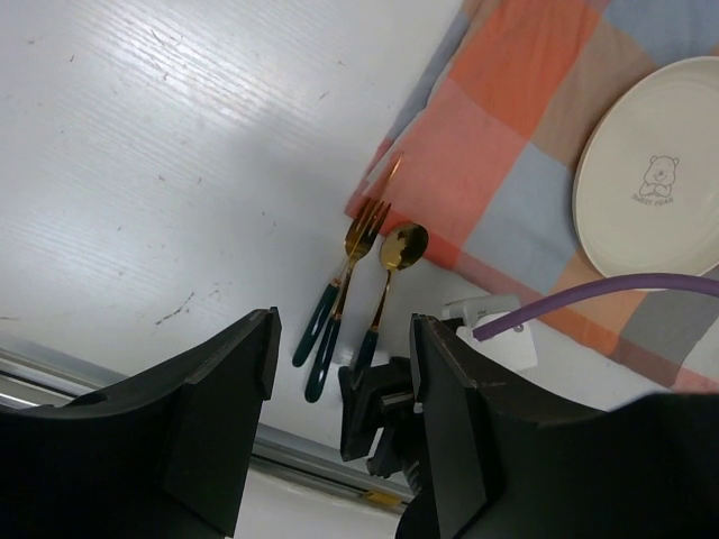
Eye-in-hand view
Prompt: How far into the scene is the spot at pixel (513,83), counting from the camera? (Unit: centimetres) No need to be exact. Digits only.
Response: 34

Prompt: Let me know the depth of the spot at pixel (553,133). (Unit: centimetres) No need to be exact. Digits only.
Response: 36

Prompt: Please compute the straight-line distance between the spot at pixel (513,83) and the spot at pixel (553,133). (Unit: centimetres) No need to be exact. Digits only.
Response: 5

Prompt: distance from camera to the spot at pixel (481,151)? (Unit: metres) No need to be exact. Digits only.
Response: 0.36

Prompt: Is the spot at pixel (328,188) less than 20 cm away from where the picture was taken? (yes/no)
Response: no

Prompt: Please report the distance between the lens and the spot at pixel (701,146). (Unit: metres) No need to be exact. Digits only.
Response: 0.39

